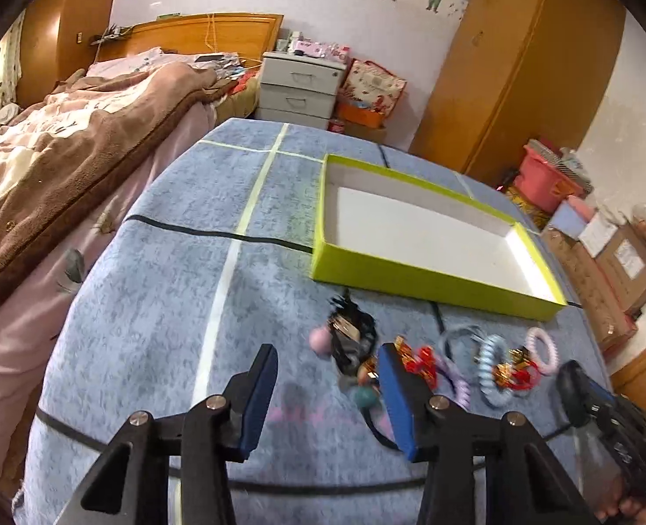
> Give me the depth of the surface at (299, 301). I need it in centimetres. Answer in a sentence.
Along the camera's viewing axis, the surface at (299, 301) is 17.2 cm out.
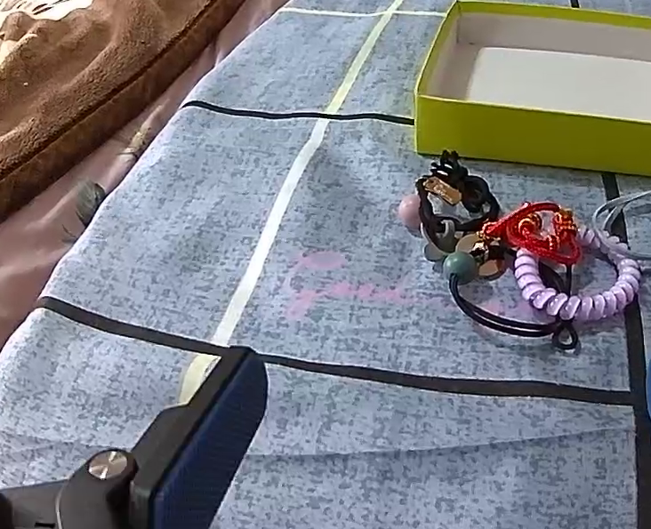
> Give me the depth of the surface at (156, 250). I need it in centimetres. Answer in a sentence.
Along the camera's viewing axis, the surface at (156, 250) is 25.1 cm out.
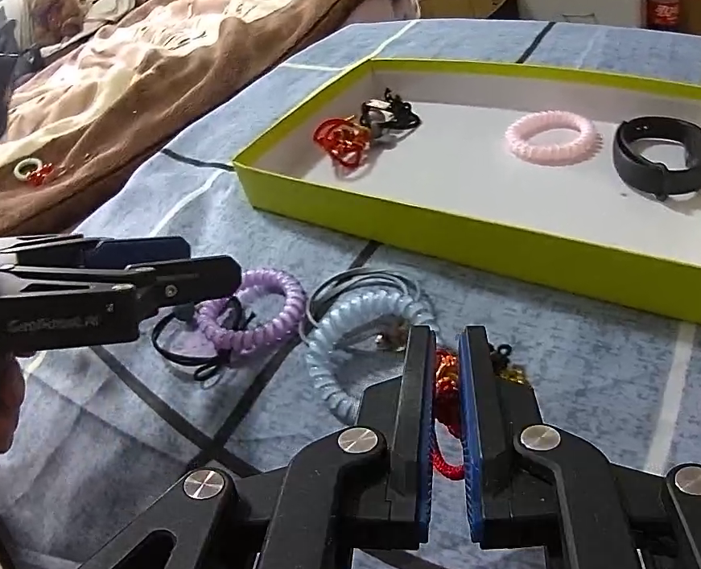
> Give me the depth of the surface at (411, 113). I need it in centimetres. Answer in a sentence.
Along the camera's viewing axis, the surface at (411, 113) is 32.6 cm out.
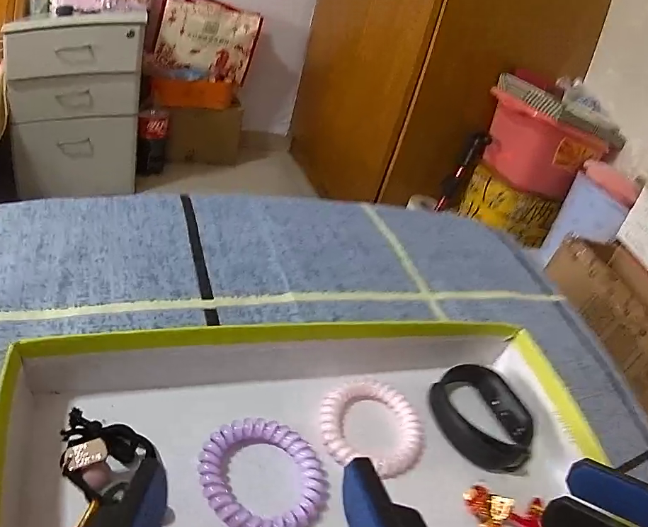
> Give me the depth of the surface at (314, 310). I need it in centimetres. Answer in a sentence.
Along the camera's viewing axis, the surface at (314, 310) is 25.7 cm out.
